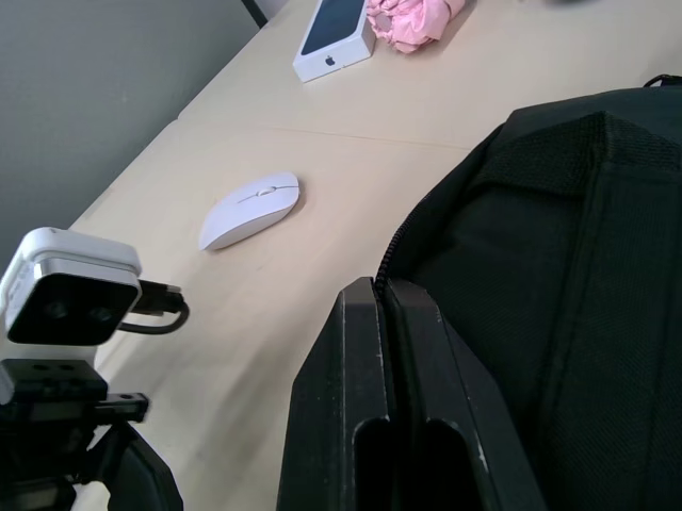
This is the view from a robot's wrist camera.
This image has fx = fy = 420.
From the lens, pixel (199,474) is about 0.248m away.
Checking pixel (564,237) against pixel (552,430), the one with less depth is pixel (552,430).
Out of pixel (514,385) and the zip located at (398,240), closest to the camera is pixel (514,385).
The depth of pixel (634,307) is 0.085m.
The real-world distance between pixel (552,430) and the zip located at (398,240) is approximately 0.054m.
